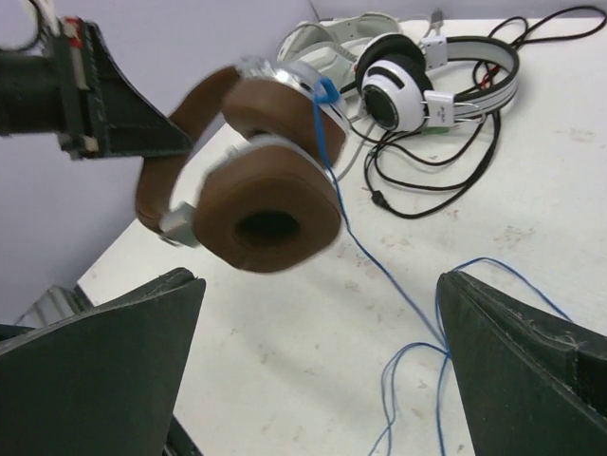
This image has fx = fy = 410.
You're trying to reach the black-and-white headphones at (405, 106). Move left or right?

My answer: right.

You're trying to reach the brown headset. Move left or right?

My answer: left.

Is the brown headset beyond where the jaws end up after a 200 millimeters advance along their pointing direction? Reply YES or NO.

NO.

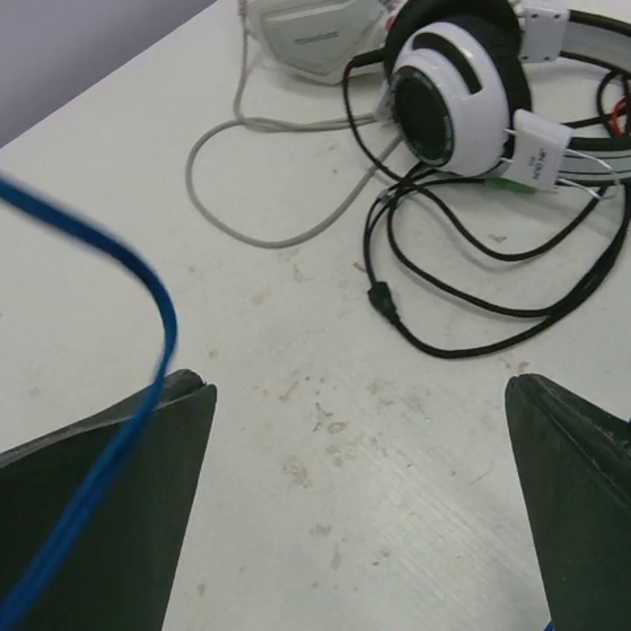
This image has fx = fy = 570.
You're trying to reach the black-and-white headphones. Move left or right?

My answer: right.

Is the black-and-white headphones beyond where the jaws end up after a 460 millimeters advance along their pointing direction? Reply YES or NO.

NO.

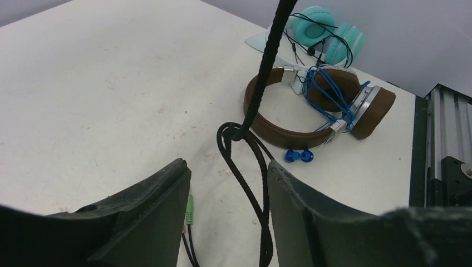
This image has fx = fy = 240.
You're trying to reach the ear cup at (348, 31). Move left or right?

My answer: right.

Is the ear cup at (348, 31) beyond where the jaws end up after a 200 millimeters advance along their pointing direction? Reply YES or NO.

YES.

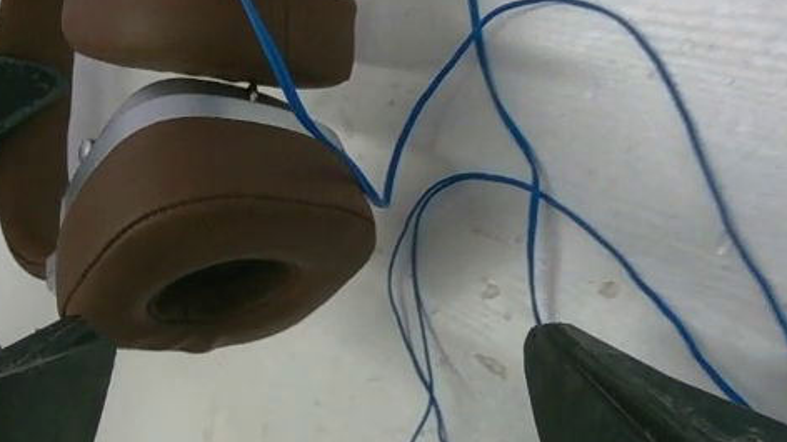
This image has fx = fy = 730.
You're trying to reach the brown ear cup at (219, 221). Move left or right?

My answer: left.

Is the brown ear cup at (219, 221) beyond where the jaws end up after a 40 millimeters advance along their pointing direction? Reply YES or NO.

NO.

